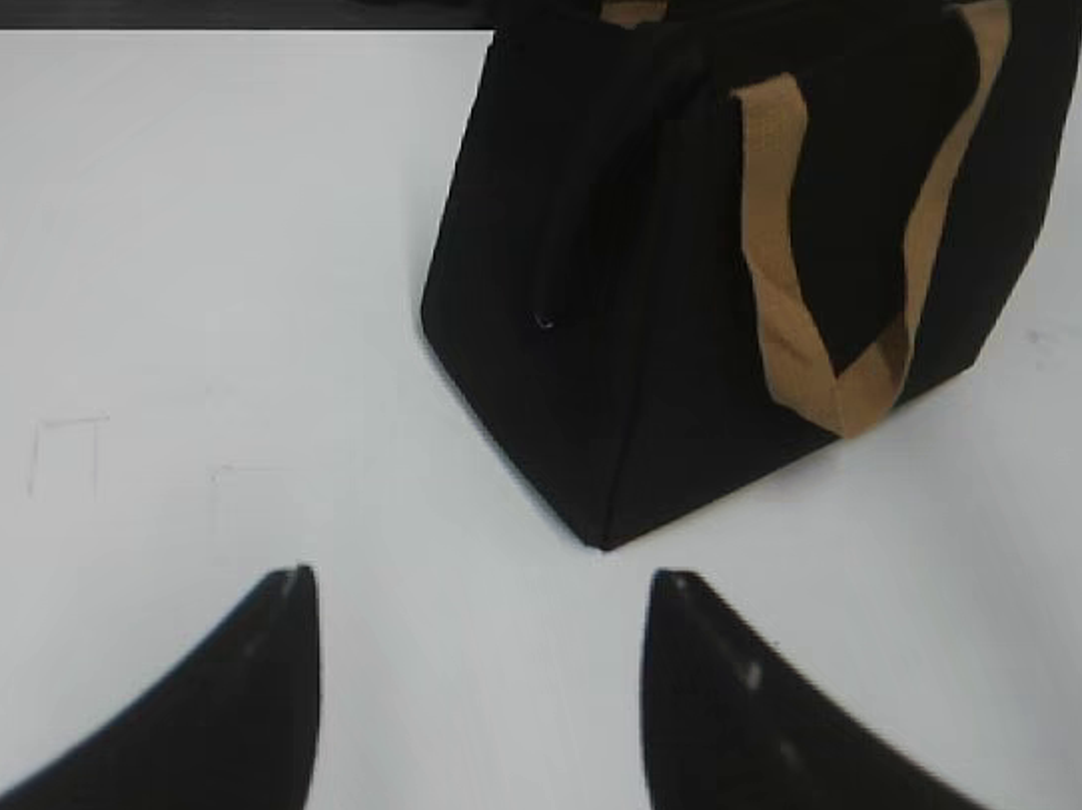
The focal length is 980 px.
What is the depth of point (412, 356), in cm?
45.8
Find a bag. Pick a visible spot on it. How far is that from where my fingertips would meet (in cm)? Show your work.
Where the fingertips would meet: at (485, 643), depth ~ 12.0 cm
Bag: at (743, 216), depth ~ 30.8 cm
Forward = object depth - fingertip depth = 30.8 - 12.0 = 18.8 cm
Right of the fingertips ~ 8.4 cm
Down from the fingertips ~ -8.4 cm
Distance = sqrt(forward**2 + right**2 + down**2) = sqrt(18.8**2 + 8.4**2 + (-8.4)**2) = 22.2 cm
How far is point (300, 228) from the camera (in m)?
0.511
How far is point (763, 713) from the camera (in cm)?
8.4
